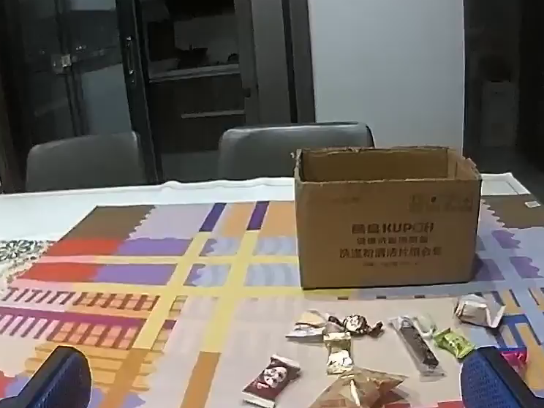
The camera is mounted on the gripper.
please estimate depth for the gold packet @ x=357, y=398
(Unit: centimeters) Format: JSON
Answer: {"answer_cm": 36.7}
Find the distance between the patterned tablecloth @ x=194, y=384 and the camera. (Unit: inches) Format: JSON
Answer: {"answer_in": 17.5}
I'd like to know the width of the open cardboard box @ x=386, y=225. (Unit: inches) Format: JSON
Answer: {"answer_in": 9.1}
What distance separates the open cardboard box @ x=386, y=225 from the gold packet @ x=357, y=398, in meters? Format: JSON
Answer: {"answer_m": 0.239}
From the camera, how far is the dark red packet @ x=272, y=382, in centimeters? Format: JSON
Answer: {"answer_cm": 41.9}
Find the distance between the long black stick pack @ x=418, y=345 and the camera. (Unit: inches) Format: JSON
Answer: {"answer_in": 17.7}
